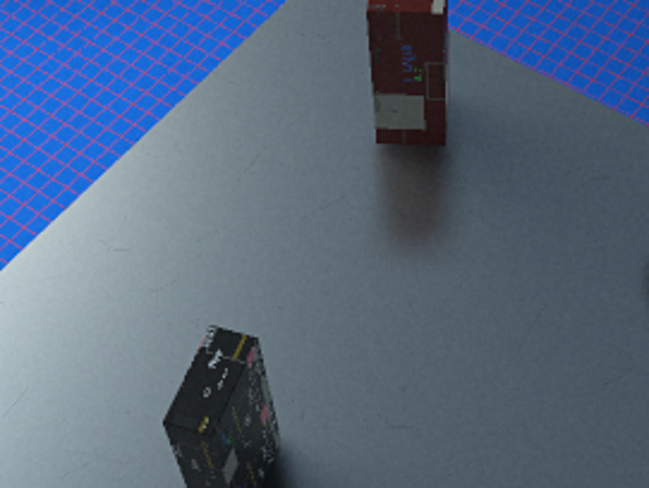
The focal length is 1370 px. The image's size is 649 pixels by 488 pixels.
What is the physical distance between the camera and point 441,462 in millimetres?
1201

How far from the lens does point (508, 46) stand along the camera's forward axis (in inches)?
106.38

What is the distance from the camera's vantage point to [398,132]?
139.9 cm

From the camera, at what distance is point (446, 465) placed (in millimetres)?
1199

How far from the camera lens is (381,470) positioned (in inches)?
47.32

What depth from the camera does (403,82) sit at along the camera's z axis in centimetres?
133.5

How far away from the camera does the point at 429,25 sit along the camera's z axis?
1.266 metres
